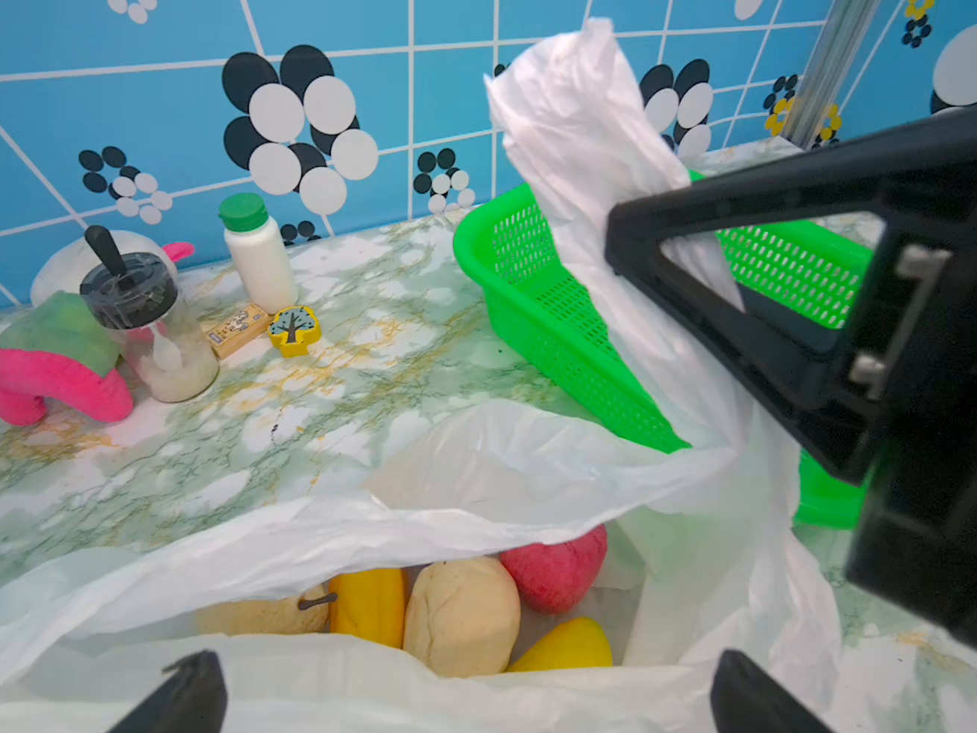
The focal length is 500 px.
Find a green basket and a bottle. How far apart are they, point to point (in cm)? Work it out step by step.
Green basket: pixel (804, 265), depth ≈ 44.5 cm
Bottle: pixel (253, 238), depth ≈ 46.6 cm
Difference across the image ≈ 49.9 cm
Depth difference = 46.6 − 44.5 = 2.1 cm
Distance = √(difference across the image² + depth difference²) = √(49.9² + 2.1²) = 49.9 cm
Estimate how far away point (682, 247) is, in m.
0.130
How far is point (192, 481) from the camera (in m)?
0.406
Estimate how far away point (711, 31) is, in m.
0.651
